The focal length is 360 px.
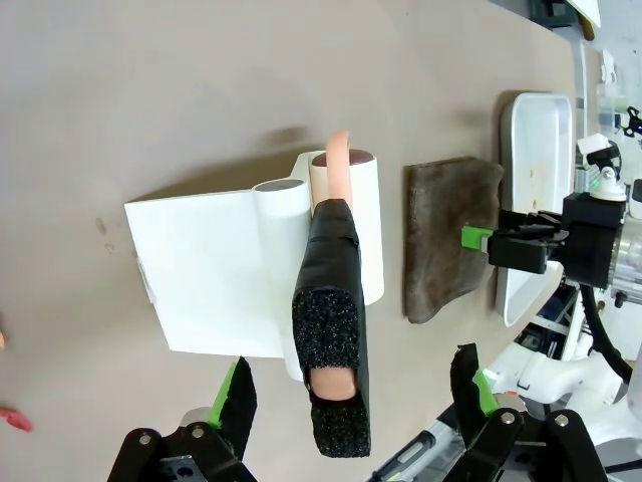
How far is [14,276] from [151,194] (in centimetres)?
10.0

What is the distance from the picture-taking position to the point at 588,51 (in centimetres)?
124.5

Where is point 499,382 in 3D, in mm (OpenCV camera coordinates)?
(441, 336, 788)

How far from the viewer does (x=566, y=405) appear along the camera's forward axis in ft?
2.153

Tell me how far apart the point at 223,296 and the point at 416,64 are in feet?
0.877

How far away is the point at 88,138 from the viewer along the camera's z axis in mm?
167

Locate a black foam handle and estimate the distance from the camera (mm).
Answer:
[331,330], 106 mm

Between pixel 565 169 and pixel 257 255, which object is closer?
pixel 257 255

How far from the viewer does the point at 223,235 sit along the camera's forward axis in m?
0.183

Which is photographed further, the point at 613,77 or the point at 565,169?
the point at 613,77

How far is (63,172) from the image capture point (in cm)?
16.3

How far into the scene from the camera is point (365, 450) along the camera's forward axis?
0.411 ft

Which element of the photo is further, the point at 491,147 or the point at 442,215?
the point at 491,147

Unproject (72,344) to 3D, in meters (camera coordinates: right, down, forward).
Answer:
(-0.155, 0.061, 0.185)

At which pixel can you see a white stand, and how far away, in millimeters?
[201,270], 194 millimeters

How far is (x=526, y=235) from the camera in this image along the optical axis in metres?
0.317

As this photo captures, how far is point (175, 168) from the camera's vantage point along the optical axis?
204mm

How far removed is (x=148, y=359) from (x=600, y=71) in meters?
2.249

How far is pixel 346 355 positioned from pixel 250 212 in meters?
0.093
